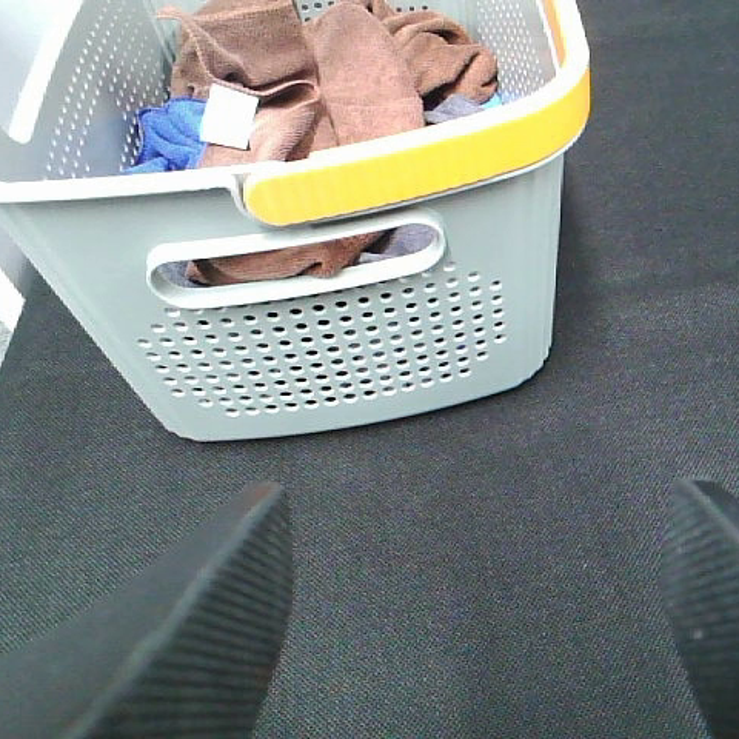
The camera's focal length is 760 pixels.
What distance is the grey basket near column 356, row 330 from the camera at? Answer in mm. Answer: 360 millimetres.
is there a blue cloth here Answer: Yes.
